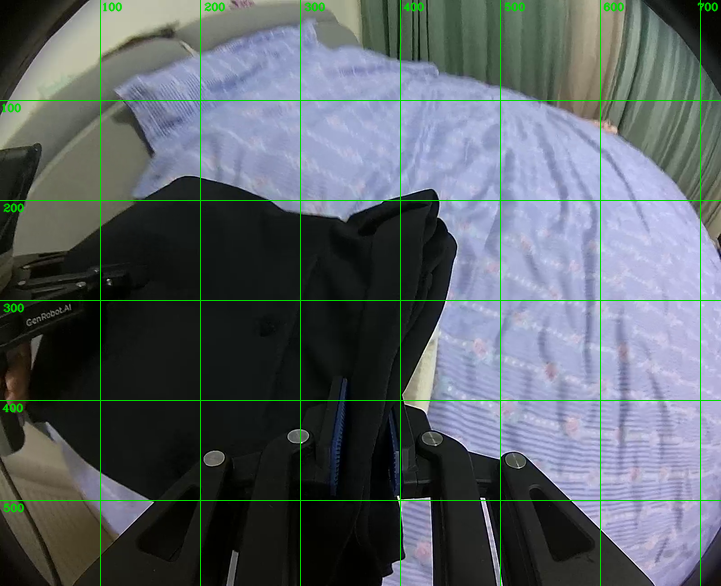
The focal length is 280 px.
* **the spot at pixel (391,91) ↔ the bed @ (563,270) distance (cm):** 44.5
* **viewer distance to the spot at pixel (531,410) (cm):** 19.2
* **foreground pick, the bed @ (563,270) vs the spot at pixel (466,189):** bed @ (563,270)
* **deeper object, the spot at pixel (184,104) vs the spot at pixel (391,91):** spot at pixel (391,91)
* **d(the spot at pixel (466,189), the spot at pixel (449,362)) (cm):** 22.3
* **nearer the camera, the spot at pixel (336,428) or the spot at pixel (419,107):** spot at pixel (336,428)
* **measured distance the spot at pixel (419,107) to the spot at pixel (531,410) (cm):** 53.0
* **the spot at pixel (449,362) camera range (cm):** 21.5
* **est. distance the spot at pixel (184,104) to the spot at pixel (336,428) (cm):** 52.3
